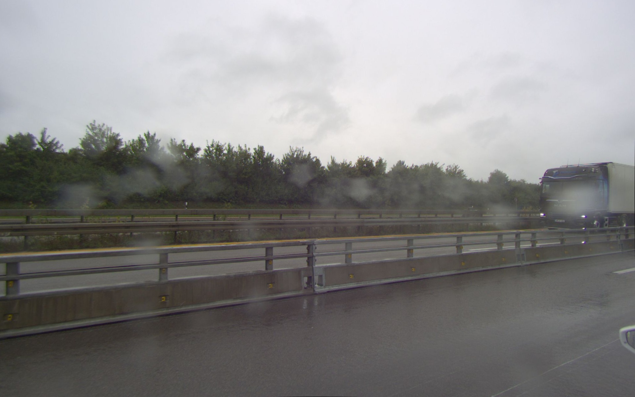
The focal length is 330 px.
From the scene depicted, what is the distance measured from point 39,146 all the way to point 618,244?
4184 centimetres

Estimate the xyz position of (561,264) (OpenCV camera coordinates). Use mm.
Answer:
(6910, 1758, 9322)

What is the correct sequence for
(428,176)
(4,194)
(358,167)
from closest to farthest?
(4,194), (358,167), (428,176)

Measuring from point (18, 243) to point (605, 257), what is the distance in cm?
1847

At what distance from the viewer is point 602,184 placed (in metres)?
19.1

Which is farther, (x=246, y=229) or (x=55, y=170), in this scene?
(x=55, y=170)

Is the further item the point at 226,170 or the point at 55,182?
the point at 226,170

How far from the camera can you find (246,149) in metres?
41.0

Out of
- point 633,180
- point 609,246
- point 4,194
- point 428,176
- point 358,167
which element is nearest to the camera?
point 609,246

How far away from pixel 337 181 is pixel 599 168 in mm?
29388

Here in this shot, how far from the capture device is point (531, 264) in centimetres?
850

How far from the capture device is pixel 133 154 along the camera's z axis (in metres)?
32.8

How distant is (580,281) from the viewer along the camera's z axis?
1010cm

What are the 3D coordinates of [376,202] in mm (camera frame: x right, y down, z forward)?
(8289, 223, 48109)

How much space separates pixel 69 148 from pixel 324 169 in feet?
92.9

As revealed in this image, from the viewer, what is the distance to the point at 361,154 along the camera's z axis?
4883cm

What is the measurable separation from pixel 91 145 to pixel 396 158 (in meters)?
40.3

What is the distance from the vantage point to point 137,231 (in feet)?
35.7

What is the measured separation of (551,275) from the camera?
31.0 feet

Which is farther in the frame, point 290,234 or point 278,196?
point 278,196

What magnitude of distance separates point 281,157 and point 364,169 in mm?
13201

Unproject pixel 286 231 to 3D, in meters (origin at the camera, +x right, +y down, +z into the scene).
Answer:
(-1.38, 1.23, 13.51)

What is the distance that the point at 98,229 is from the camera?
10034mm
